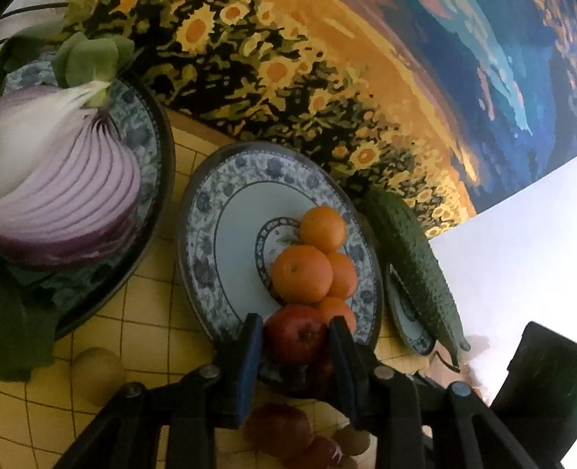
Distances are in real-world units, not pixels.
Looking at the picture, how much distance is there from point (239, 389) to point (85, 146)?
9.5cm

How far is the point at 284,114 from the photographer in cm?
18.3

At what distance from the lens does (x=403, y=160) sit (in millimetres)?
229

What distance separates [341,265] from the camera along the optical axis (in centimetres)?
16.7

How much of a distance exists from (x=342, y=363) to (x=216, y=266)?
0.082 metres

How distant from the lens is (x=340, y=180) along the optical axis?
250mm

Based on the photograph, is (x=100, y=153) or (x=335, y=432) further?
(x=335, y=432)

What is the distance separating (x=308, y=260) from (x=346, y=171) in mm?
131

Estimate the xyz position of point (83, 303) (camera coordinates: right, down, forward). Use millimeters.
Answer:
(-79, 24, 74)

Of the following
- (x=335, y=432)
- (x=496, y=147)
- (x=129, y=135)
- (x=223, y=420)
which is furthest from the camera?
(x=496, y=147)

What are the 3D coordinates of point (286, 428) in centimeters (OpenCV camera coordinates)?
(-0.1, 9.2, 10.0)

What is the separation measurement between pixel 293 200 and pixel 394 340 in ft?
0.586

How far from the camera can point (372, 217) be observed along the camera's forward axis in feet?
0.754

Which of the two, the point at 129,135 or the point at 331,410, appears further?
the point at 331,410

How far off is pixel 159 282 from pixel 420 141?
23.3 centimetres

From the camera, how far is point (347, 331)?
0.104 meters

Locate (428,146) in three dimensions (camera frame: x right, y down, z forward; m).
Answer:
(0.131, -0.086, 0.211)

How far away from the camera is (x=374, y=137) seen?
20.6cm

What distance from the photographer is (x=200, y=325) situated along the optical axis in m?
0.104

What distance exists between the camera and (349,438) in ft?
0.423

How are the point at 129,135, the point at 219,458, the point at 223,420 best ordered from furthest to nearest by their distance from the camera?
the point at 129,135
the point at 219,458
the point at 223,420

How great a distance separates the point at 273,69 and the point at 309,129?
0.061 metres

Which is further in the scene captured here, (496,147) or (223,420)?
(496,147)
